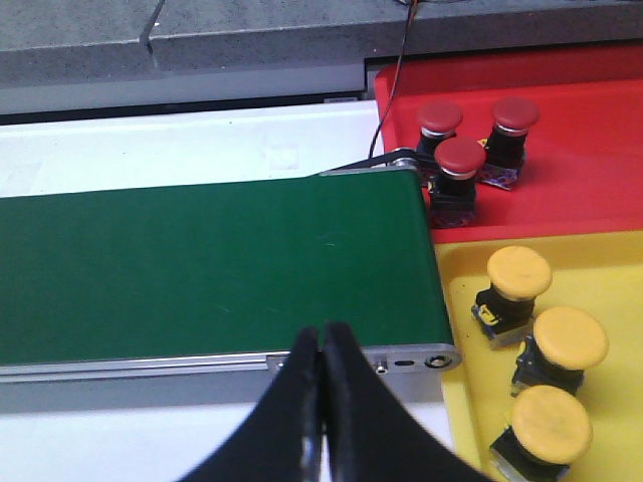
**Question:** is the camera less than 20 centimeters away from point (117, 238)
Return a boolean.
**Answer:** False

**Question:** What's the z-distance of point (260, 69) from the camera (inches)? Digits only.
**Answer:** 20.9

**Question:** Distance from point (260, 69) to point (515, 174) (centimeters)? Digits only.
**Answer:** 28.1

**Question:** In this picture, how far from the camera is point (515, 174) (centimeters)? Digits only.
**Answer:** 43.9

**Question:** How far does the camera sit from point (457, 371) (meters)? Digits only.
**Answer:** 0.319

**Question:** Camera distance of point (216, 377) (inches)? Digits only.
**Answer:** 14.2

